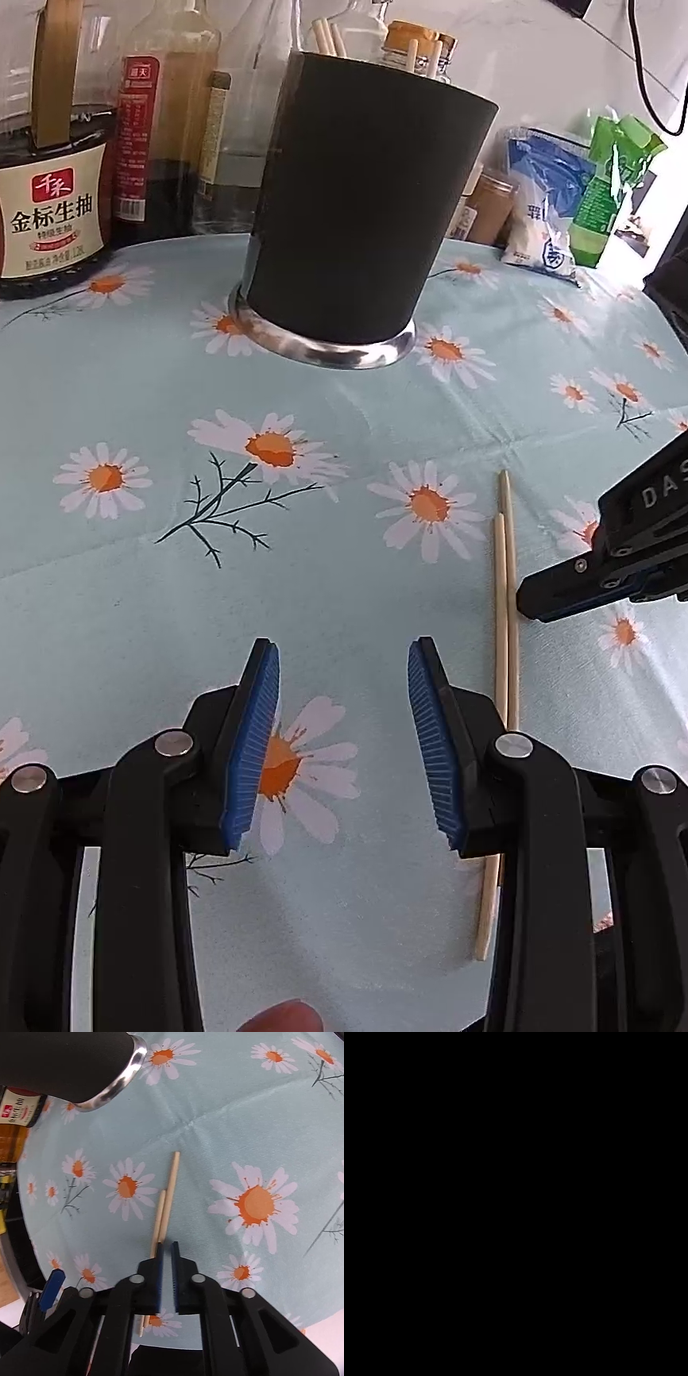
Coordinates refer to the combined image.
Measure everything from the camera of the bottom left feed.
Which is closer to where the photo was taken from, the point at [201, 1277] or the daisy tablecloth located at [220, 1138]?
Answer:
the point at [201, 1277]
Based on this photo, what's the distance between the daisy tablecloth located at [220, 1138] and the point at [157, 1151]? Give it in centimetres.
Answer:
4.9 centimetres
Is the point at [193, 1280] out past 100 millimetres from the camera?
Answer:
no
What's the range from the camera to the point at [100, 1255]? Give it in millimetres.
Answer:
161 millimetres
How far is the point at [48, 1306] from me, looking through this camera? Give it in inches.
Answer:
4.6 inches
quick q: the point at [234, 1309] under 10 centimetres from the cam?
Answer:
yes
